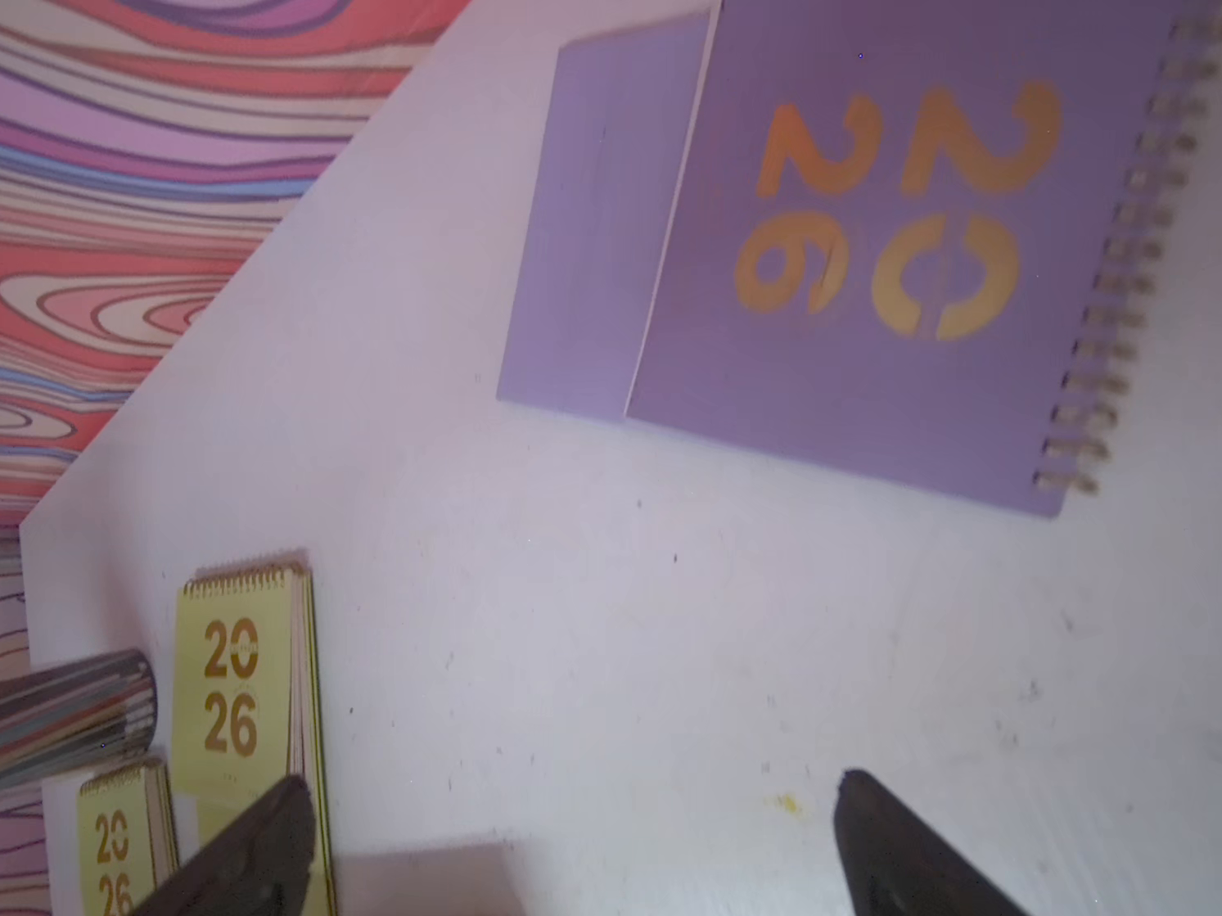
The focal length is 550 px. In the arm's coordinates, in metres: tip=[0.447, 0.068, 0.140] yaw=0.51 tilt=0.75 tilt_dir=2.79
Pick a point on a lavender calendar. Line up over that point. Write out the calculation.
Lavender calendar: pixel (881, 255)
Spot straight below the gripper: (759, 664)
Error right in the image ~ 0.044 m
Error up in the image ~ 0.129 m
Image right, in the arm's axes = (cos(yaw), sin(yaw)) = (cos(0.51), sin(0.51)) = (0.873, 0.488)
Image up, in the arm's axes = (-sin(yaw), cos(yaw)) = (-0.488, 0.873)
Move = error right * image right + error up * image up = 0.044 * (0.873, 0.488) + 0.129 * (-0.488, 0.873) = (-0.025, 0.134) m
Goal = tip + move = (0.447, 0.068) + (-0.025, 0.134) = (0.422, 0.202) m
Distance to move = sqrt((-0.025)**2 + 0.134**2) = 0.136 m
Already lined up (within 0.02 m)? 0.136 >= 0.02, so no
